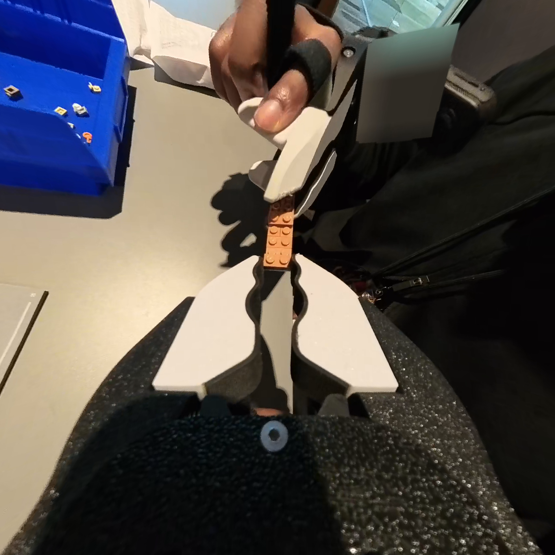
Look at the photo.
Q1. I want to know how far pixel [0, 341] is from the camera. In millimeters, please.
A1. 181

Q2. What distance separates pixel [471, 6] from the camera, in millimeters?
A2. 527

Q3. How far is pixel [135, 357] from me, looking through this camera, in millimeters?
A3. 70

